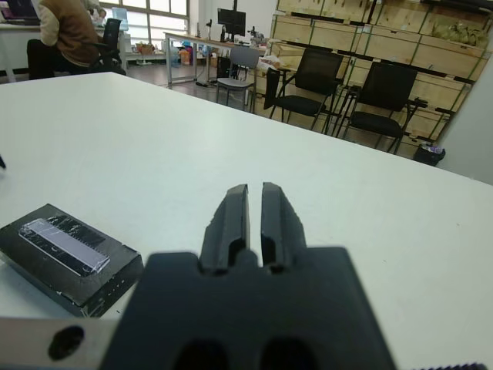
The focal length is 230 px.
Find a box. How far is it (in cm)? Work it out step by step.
Location: (75, 264)
Edges: (46, 294), (85, 224)
Size in the image = √((85 - 46)² + (294 - 224)²) = 80 px
True size ≈ 6.4 cm
Depth = focal length × true size / size in the image = 230 × 6.4 / 80 = 18.4 cm
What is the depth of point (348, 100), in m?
2.414
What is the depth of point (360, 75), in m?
2.389
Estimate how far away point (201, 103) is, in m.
0.686
